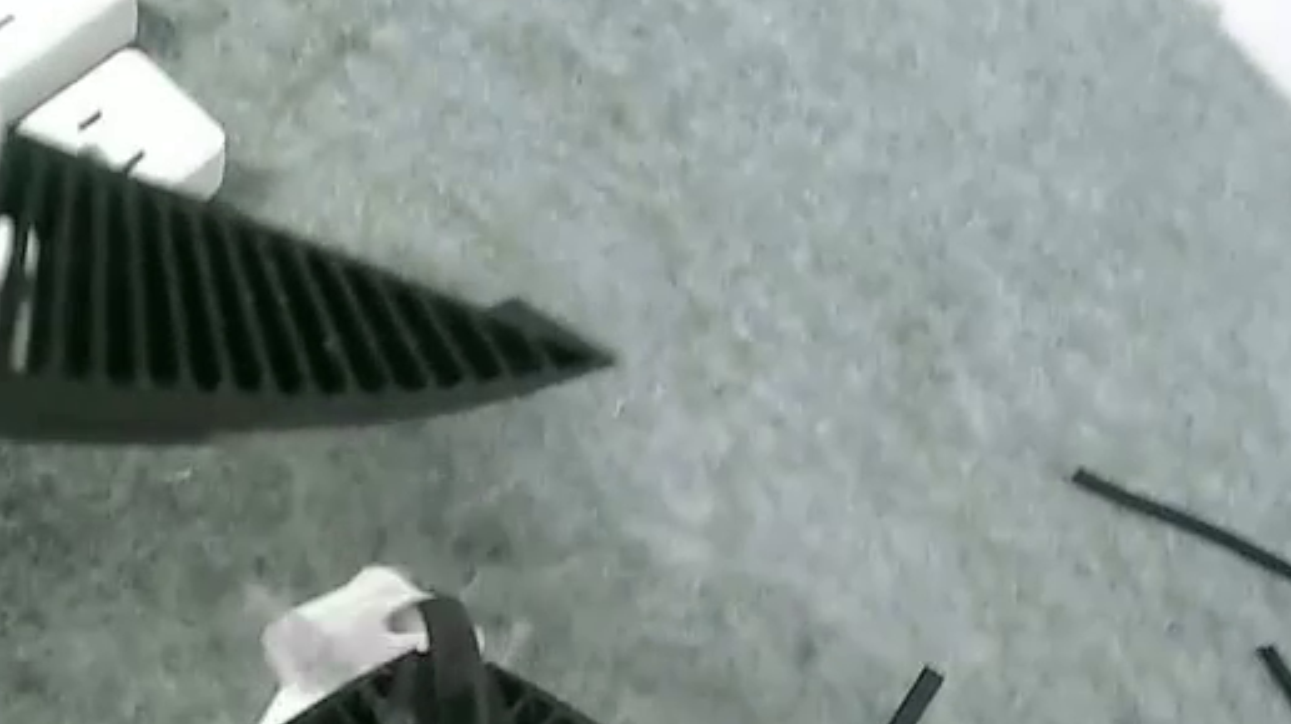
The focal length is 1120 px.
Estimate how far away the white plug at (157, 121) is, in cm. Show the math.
Actual size: about 3.5 cm
Edges: (67, 87), (225, 148)
Apparent size = sqrt((225 - 67)^2 + (148 - 87)^2) = 169 px
Distance = focal length * actual size / apparent size = 1120 * 3.5 / 169 = 23.2 cm
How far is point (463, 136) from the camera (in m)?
0.277
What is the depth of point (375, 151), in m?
0.269
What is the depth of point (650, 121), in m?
0.295
